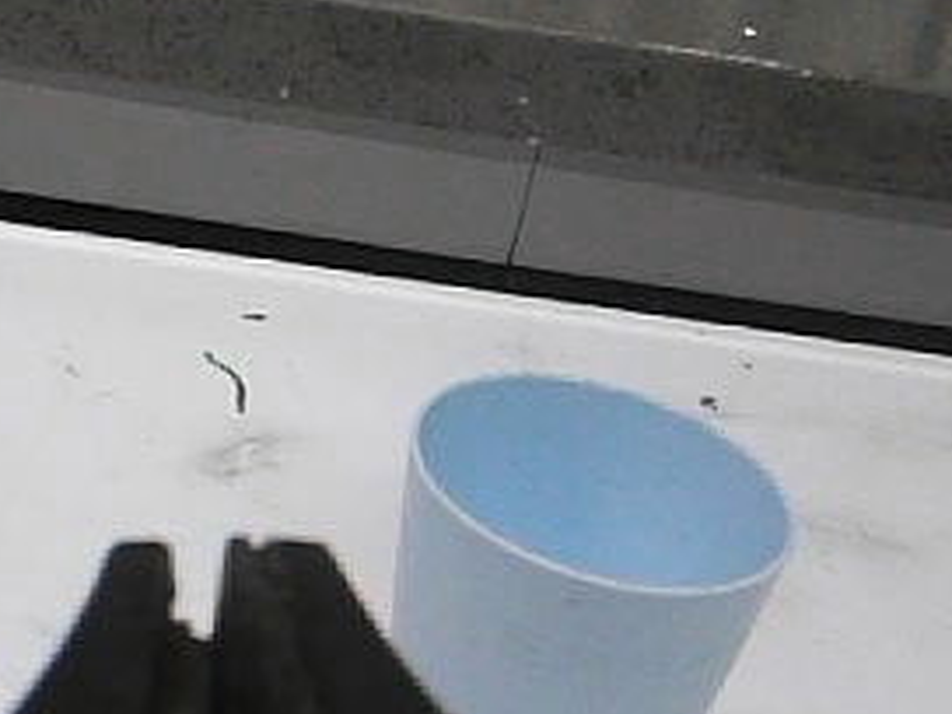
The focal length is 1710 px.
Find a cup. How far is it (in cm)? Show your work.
Position in the image: (589, 603)
Edges: (402, 519), (721, 679)
Size in pixels = √((721 - 402)² + (679 - 519)²) = 357 px
True size ≈ 6.6 cm
Depth = focal length · true size / size in pixels = 1710 · 6.6 / 357 = 31.6 cm
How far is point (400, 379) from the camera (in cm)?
52.8
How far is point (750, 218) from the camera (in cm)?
57.9
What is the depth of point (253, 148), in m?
0.57
